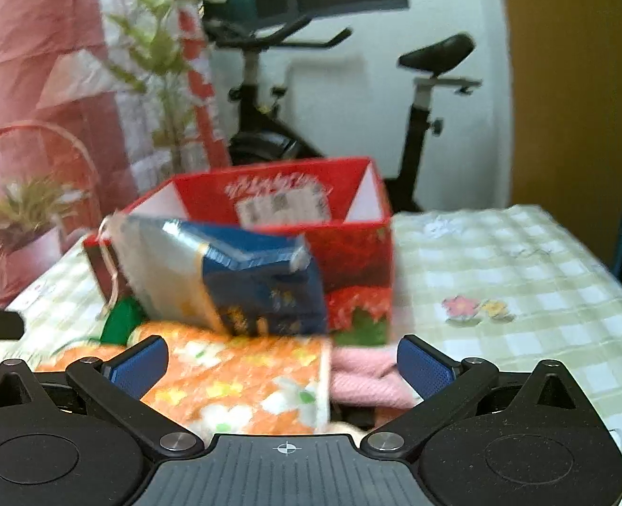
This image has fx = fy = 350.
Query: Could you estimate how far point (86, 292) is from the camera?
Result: About 47.1cm from the camera.
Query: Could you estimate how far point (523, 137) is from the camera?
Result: About 60.5cm from the camera.
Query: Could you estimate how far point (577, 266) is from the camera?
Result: About 38.2cm from the camera.
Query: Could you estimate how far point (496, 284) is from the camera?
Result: About 38.4cm from the camera.
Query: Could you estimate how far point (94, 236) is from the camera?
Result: About 32.3cm from the camera.
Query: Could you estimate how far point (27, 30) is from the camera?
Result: About 44.8cm from the camera.
